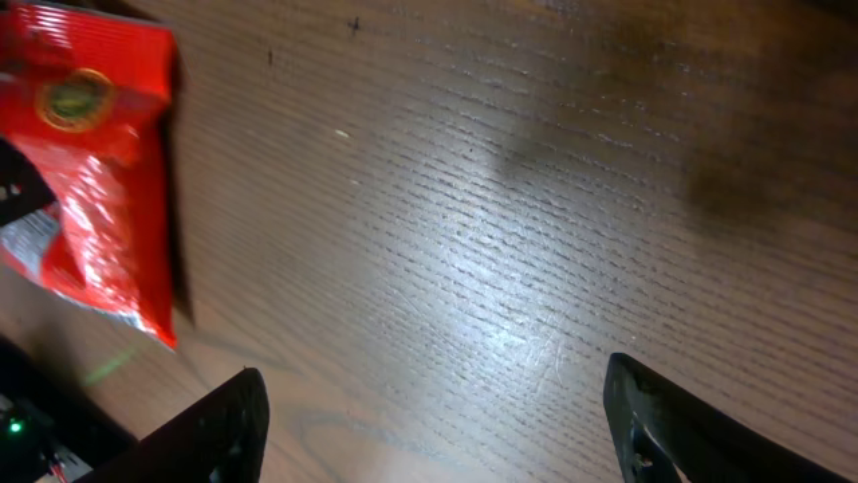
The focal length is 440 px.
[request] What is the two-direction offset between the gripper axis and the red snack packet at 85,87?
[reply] 14.4 centimeters to the left / 5.4 centimeters up
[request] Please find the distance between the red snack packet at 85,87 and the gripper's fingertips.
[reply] 19.5 centimeters
